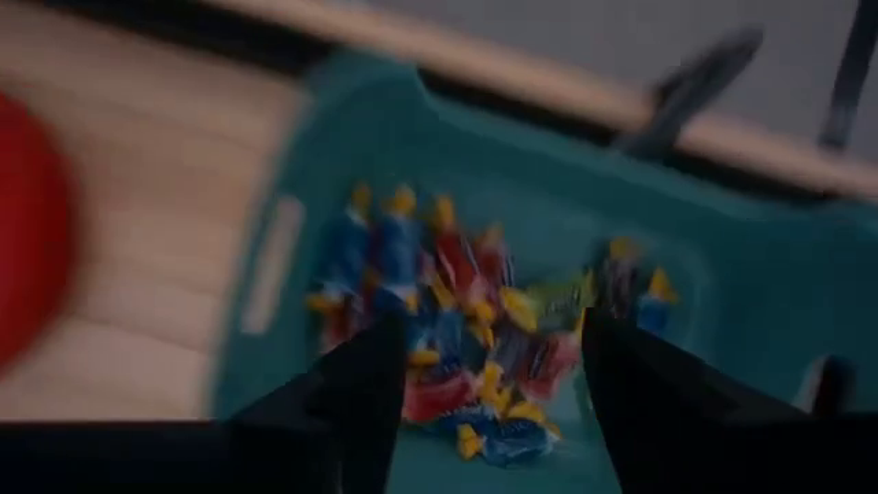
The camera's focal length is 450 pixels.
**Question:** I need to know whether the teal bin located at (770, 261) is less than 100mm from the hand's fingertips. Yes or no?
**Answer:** No

